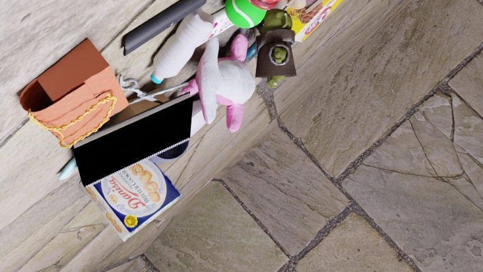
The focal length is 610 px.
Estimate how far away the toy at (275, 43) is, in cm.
117.4
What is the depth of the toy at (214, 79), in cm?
114.1
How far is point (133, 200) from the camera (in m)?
1.170
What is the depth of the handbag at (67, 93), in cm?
77.3
